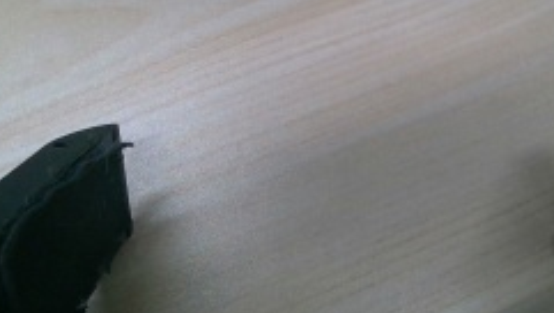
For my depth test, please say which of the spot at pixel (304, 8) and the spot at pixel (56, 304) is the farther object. The spot at pixel (304, 8) is further.
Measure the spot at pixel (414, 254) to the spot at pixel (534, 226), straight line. They're about 1.0 in apart.
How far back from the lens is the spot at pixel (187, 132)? Around 4.5 in.
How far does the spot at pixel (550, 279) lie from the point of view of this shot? Roughly 3.9 in from the viewpoint.
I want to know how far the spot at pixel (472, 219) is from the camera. I'd say 4.1 in.
